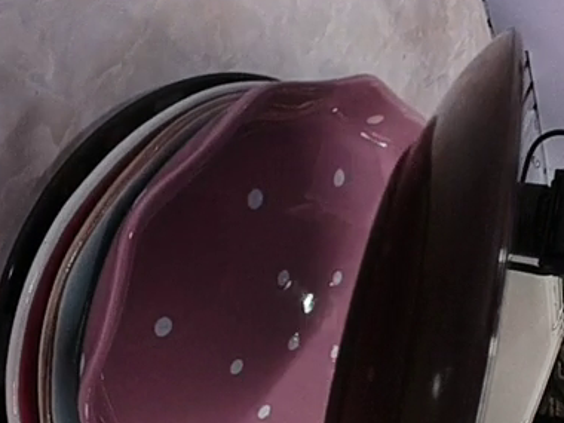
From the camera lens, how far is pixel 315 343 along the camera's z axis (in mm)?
198

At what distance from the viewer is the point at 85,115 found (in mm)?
178

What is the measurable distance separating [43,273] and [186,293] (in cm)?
4.1

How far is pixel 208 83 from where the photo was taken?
0.572 ft

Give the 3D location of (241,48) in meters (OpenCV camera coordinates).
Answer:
(-0.019, -0.073, 0.228)

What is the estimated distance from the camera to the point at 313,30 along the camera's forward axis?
26.2 cm

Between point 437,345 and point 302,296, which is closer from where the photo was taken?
point 437,345

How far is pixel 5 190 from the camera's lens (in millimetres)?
159

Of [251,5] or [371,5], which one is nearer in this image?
[251,5]

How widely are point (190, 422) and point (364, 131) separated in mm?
117

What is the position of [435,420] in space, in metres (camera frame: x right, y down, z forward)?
(0.019, 0.027, 0.061)

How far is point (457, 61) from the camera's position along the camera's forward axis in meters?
0.39

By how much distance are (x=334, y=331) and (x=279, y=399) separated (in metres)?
0.04

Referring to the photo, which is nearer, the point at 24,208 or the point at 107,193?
the point at 107,193

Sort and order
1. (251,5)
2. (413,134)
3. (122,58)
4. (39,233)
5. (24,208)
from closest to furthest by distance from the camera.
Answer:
(39,233) < (24,208) < (122,58) < (413,134) < (251,5)

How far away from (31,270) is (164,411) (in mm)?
56

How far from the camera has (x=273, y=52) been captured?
9.58 inches

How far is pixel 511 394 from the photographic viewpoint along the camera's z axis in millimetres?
623

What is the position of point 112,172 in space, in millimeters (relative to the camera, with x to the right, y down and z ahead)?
(-48, -11, 144)

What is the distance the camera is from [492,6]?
485 millimetres

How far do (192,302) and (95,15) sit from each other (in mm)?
109

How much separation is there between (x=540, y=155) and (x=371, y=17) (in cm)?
38.5

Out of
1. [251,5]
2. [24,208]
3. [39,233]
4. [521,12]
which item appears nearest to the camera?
[39,233]
